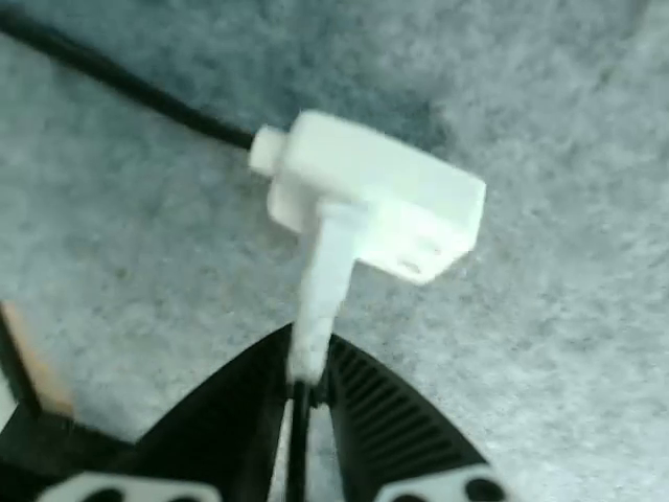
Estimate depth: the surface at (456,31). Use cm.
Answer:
Close to 11.0 cm.
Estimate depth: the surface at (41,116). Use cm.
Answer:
Close to 11.9 cm.
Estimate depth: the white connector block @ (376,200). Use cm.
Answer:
Close to 9.8 cm.
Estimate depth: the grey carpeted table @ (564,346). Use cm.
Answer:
Close to 17.4 cm.
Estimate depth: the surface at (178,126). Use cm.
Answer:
Close to 12.2 cm.
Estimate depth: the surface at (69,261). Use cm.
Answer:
Close to 14.6 cm.
